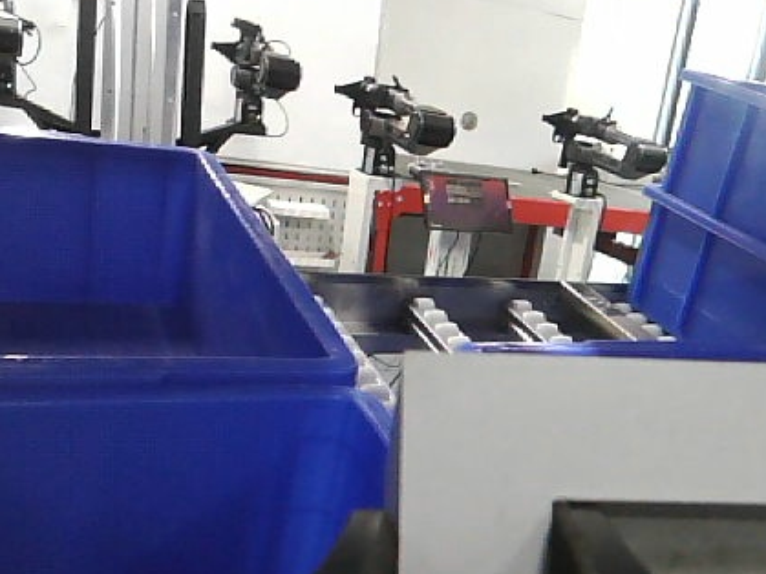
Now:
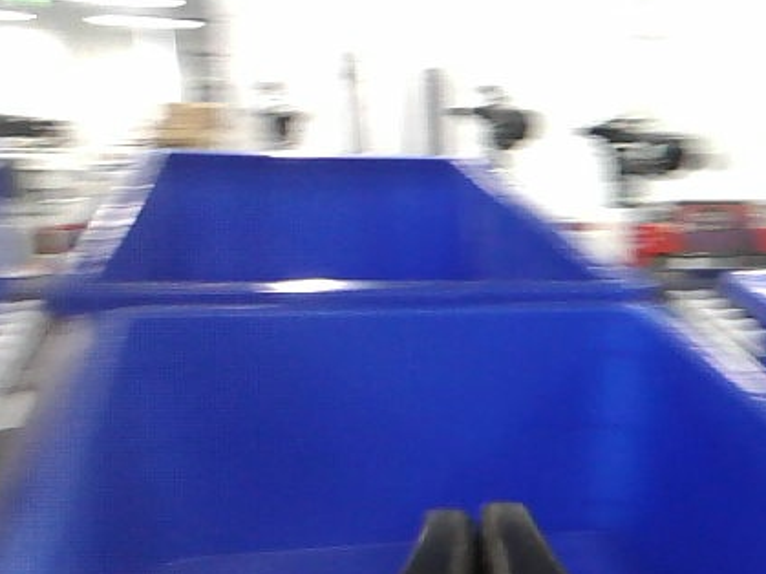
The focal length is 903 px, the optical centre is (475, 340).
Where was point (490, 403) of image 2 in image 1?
[181, 491]
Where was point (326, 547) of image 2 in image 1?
out of view
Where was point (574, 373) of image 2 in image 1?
[277, 459]
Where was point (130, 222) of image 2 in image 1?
out of view
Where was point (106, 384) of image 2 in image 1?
out of view
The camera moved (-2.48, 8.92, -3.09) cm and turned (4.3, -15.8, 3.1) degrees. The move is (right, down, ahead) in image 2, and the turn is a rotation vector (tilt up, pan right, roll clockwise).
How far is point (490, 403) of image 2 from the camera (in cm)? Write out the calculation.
In image 1: (181, 491)
Lens distortion: small
With the camera's turn undone = (181, 491) rotated by (-4.3, 15.8, -3.1) degrees = (447, 562)
Parallax in y = 562 − 403 = 159 px
Pixels from centre = 562 − 340 = 222 px
Depth = (focal length × move down − pixels from centre × move ahead) / parallax = (903 × 8.92 − 222 × (-3.09)) / 159 = (8054.76 − (-685.98)) / 159 = 8740.74 / 159 = 55.0 cm
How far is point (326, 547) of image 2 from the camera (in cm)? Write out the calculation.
In image 1: out of view, so can't triangulate
Depth ≈ 56.2 cm
